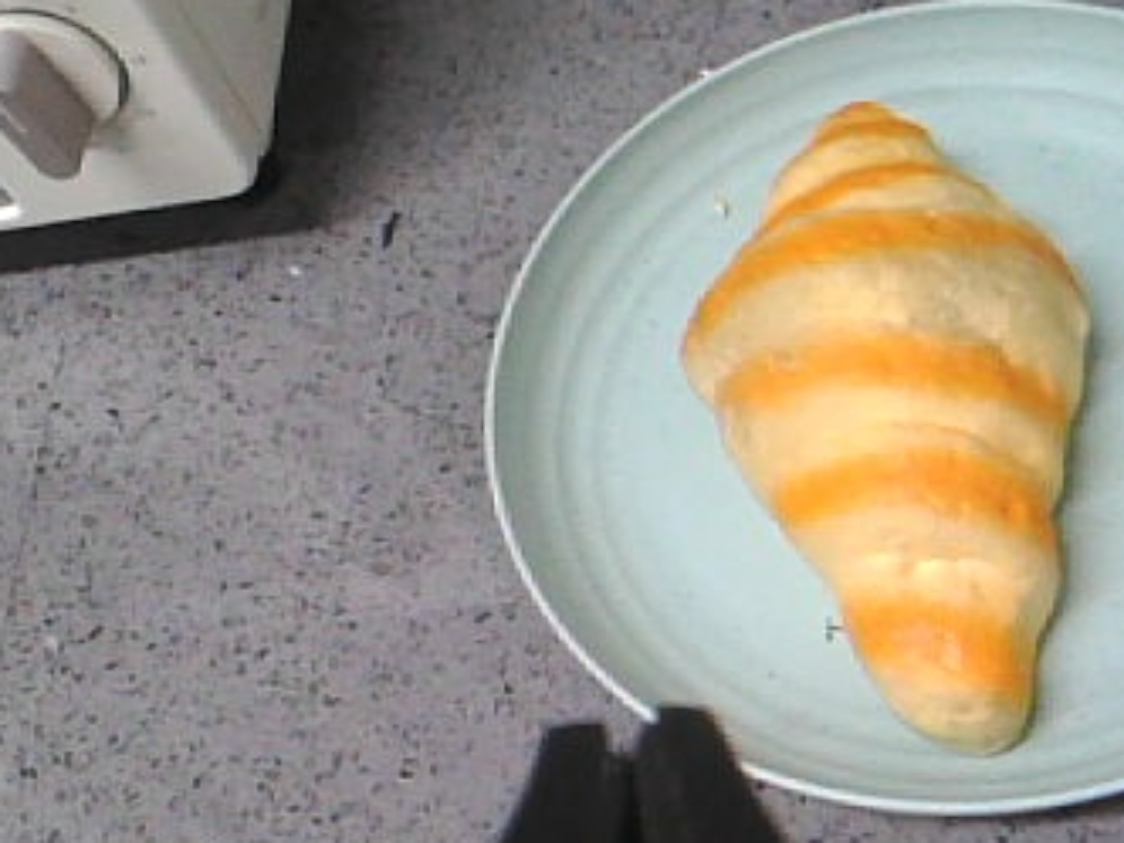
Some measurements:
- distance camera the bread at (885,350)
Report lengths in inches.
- Its depth is about 12.8 inches.
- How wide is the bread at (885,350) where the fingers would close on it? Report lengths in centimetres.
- 7.6 centimetres or so.
